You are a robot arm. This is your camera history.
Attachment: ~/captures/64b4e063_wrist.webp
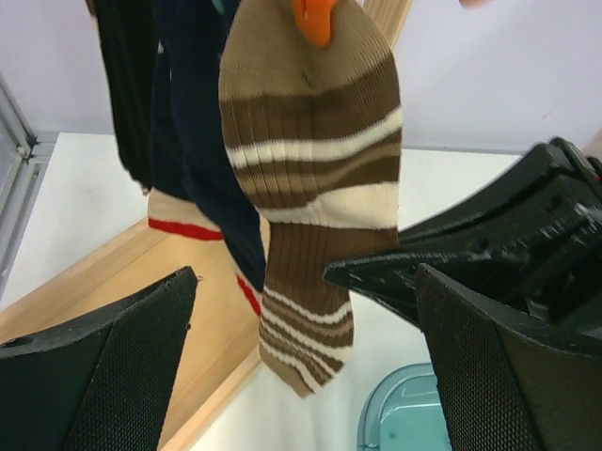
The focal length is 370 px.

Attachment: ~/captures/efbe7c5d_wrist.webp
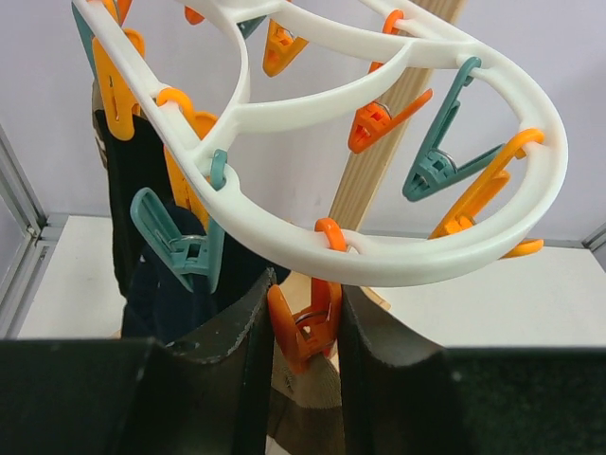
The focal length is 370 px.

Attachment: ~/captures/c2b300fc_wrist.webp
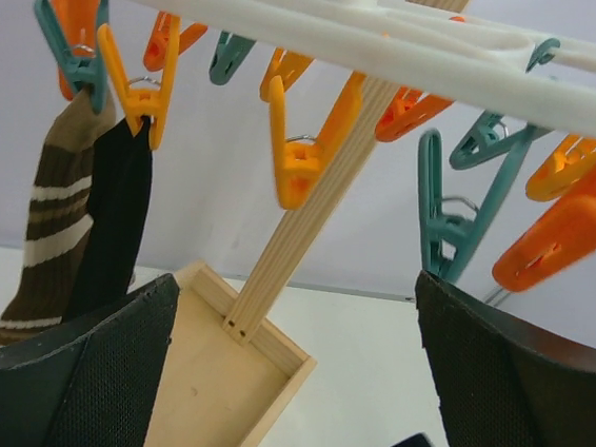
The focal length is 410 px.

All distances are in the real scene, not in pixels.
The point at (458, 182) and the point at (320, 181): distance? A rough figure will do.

About 15 inches.

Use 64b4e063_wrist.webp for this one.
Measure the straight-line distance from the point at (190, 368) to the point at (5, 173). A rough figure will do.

About 17 inches.

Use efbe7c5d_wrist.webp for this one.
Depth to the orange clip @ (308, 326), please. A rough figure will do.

About 5 inches.

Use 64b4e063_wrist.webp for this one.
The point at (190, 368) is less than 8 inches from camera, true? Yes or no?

No.

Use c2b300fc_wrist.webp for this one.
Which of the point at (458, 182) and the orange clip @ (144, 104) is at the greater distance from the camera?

The point at (458, 182).

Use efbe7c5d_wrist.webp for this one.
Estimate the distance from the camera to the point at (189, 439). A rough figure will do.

About 2 inches.

